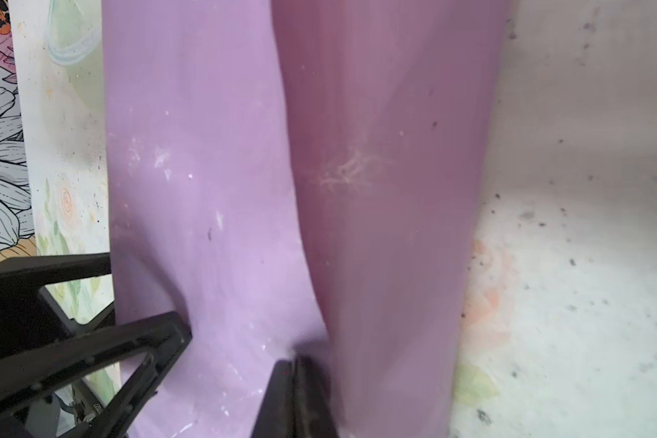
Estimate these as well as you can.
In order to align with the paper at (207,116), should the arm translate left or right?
Should be left.
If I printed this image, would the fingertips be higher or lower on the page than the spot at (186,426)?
The fingertips are higher in the image.
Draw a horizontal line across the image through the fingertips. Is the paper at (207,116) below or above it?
In the image, the paper at (207,116) is above the fingertips.
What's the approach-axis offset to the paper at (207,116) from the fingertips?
Around 3.5 cm to go.
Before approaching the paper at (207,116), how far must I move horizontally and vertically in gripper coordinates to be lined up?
Move 2.3 cm to the left and 5.7 cm up.
